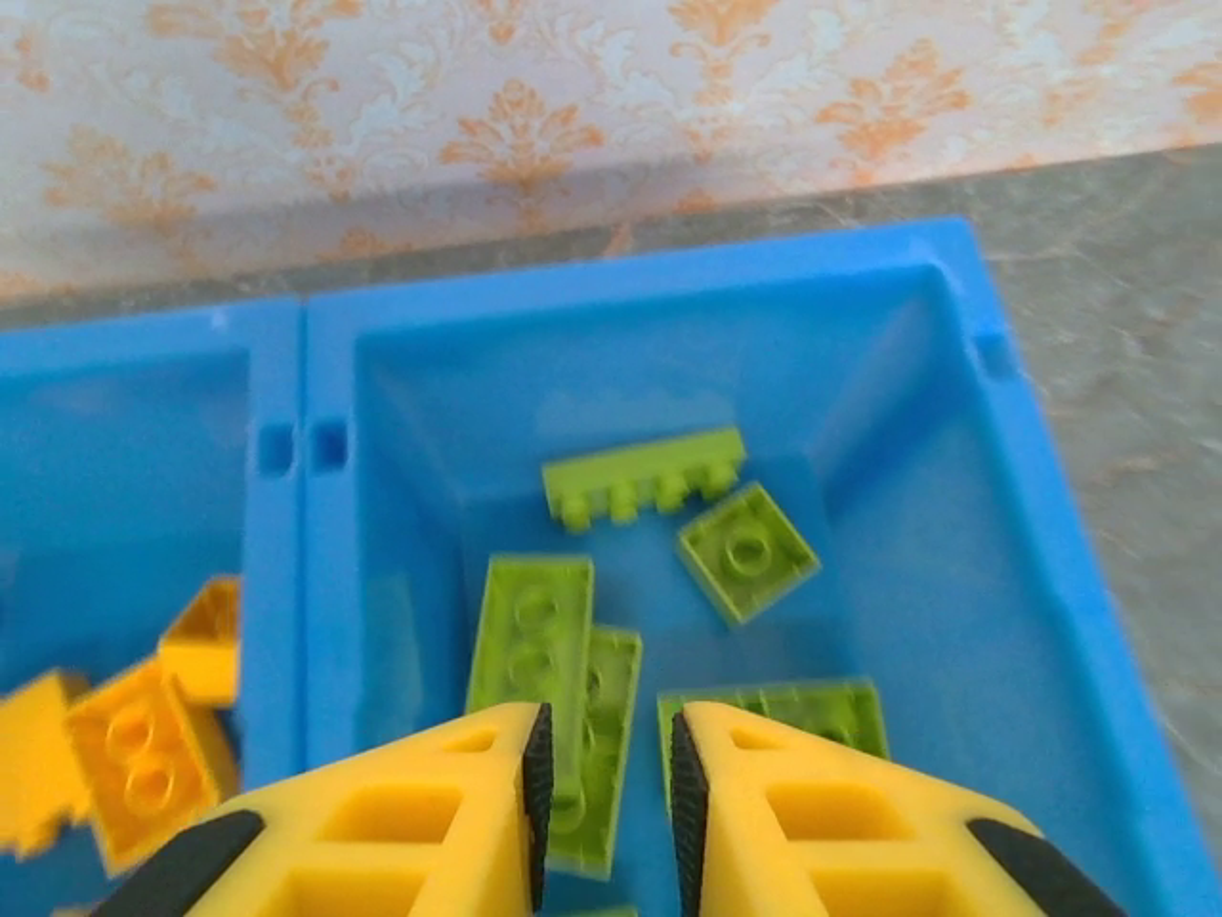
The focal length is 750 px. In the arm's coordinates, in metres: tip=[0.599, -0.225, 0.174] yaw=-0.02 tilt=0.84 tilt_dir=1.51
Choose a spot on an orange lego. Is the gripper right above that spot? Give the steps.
Orange lego: at (155, 755)
Spot straight below the gripper: (595, 756)
Offset right in the image ~ -0.125 m
Offset up in the image ~ -0.001 m
Image right, in the arm's axes = (cos(yaw), sin(yaw)) = (cos(-0.02), sin(-0.02)) = (1.000, -0.020)
Image up, in the arm's axes = (-sin(yaw), cos(yaw)) = (0.020, 1.000)
Move = offset right * image right + offset up * image up = -0.125 * (1.000, -0.020) + (-0.001) * (0.020, 1.000) = (-0.125, 0.002) m
Target = tip + move = (0.599, -0.225) + (-0.125, 0.002) = (0.474, -0.223) m
Distance to move = sqrt((-0.125)**2 + 0.002**2) = 0.125 m
Lined up (within 0.02 m)? 0.125 >= 0.02, so no
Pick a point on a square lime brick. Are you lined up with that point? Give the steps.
Square lime brick: at (745, 553)
Spot straight below the gripper: (595, 756)
Offset right in the image ~ 0.048 m
Offset up in the image ~ 0.060 m
Image right, in the arm's axes = (cos(yaw), sin(yaw)) = (cos(-0.02), sin(-0.02)) = (1.000, -0.020)
Image up, in the arm's axes = (-sin(yaw), cos(yaw)) = (0.020, 1.000)
Move = offset right * image right + offset up * image up = 0.048 * (1.000, -0.020) + 0.060 * (0.020, 1.000) = (0.049, 0.059) m
Target = tip + move = (0.599, -0.225) + (0.049, 0.059) = (0.648, -0.166) m
Distance to move = sqrt(0.049**2 + 0.059**2) = 0.077 m
Lined up (within 0.02 m)? 0.077 >= 0.02, so no
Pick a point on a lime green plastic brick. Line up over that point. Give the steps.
Lime green plastic brick: at (613, 482)
Spot straight below the gripper: (595, 756)
Offset right in the image ~ 0.005 m
Offset up in the image ~ 0.078 m
Image right, in the arm's axes = (cos(yaw), sin(yaw)) = (cos(-0.02), sin(-0.02)) = (1.000, -0.020)
Image up, in the arm's axes = (-sin(yaw), cos(yaw)) = (0.020, 1.000)
Move = offset right * image right + offset up * image up = 0.005 * (1.000, -0.020) + 0.078 * (0.020, 1.000) = (0.007, 0.078) m
Target = tip + move = (0.599, -0.225) + (0.007, 0.078) = (0.606, -0.147) m
Distance to move = sqrt(0.007**2 + 0.078**2) = 0.078 m
Lined up to begin with (within 0.02 m)? 0.078 >= 0.02, so no
